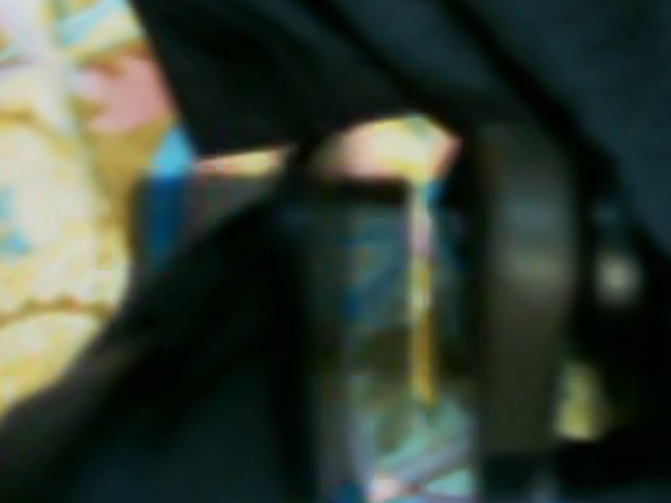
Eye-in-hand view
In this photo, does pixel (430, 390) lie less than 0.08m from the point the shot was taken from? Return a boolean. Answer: False
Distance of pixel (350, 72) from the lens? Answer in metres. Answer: 0.118m
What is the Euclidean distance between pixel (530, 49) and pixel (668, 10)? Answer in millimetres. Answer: 19mm
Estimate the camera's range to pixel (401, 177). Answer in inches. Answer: 4.5in
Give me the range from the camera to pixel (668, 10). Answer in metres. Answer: 0.112m
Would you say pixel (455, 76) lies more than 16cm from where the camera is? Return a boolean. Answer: False
